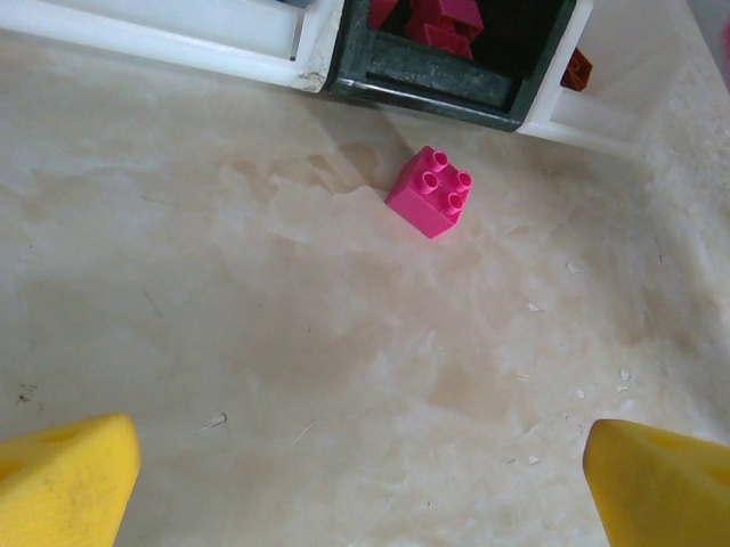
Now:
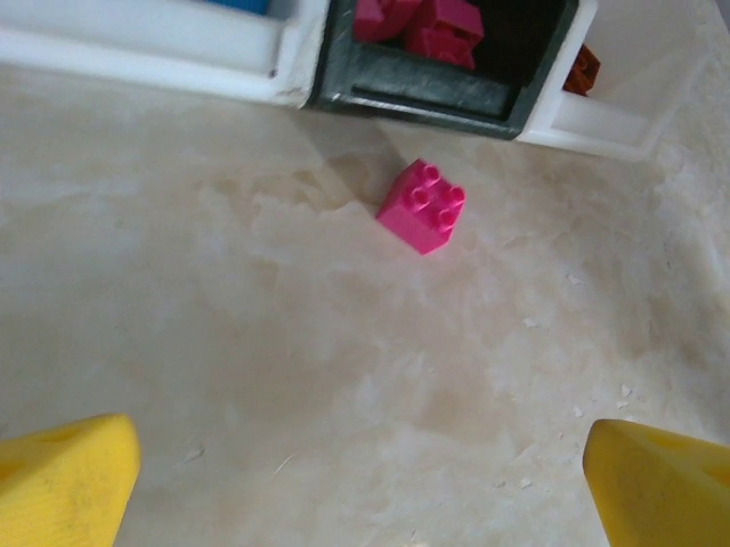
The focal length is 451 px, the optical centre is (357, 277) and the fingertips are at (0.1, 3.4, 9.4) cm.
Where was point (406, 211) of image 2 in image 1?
[415, 194]
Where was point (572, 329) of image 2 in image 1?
[572, 315]
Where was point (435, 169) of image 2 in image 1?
[443, 155]
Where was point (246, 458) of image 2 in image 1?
[269, 426]
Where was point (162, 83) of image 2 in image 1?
[189, 61]
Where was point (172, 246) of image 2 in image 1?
[195, 221]
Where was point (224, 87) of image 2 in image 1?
[246, 68]
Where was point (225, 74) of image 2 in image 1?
[248, 56]
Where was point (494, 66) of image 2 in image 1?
[494, 62]
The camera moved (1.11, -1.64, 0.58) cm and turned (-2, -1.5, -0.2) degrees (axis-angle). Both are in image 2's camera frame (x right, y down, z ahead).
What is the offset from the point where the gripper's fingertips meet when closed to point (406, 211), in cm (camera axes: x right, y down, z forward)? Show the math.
Match in image 1: (415, 194)
Lens distortion: small
With the camera's turn undone = (415, 194) rotated by (2, 1.5, 0.2) degrees = (428, 177)
Disparity in y = 177 - 211 = -34 px
Pixels from centre = 177 - 277 = -100 px
Depth = (focal length * move down - pixels from centre * move ahead) / disparity = (451 * (-1.64) - (-100) * 0.58) / (-34) = (-739.64 - (-58)) / (-34) = -681.64 / (-34) = 20.0 cm
Right of the camera = (x - centre x) * depth / focal length = (406 - 357) * 20.0 / 451 = 2.2 cm
Down from the camera = (y - centre y) * depth / focal length = (211 - 277) * 20.0 / 451 = -2.9 cm
From the fingertips = (right, down, depth) - fingertips = (2.2, -2.9, 20.0) - (0.1, 3.4, 9.4) = (2.1, -6.3, 10.6) cm
Would closing now pinch that exact spot? no
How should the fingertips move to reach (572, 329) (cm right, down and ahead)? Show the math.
Match in image 1: (572, 315)
Lens distortion: small
With the camera's turn undone = (572, 315) rotated by (2, 1.5, 0.2) degrees = (586, 300)
Disparity in y = 300 - 329 = -29 px
Pixels from centre = 300 - 277 = 23 px
Depth = (focal length * move down - pixels from centre * move ahead) / disparity = (451 * (-1.64) - 23 * 0.58) / (-29) = (-739.64 - 13.34) / (-29) = -752.98 / (-29) = 26.0 cm
Right of the camera = (x - centre x) * depth / focal length = (572 - 357) * 26.0 / 451 = 12.4 cm
Down from the camera = (y - centre y) * depth / focal length = (329 - 277) * 26.0 / 451 = 3.0 cm
From the fingertips = (right, down, depth) - fingertips = (12.4, 3.0, 26.0) - (0.1, 3.4, 9.4) = (12.3, -0.4, 16.6) cm
Would closing now pinch that exact spot? no
